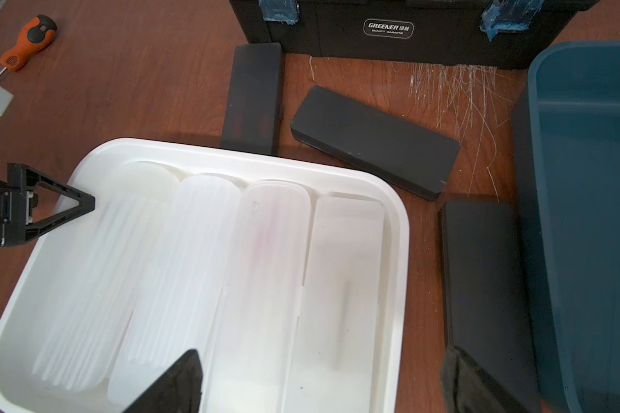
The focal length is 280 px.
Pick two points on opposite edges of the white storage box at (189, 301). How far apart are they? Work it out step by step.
True size ≈ 34.6 cm
Endpoints: (19, 279), (402, 329)
Size in the image = sqrt((402 - 19)^2 + (329 - 279)^2) = 386 px
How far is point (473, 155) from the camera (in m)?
0.332
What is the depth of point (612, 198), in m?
0.303
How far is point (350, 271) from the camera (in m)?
0.264
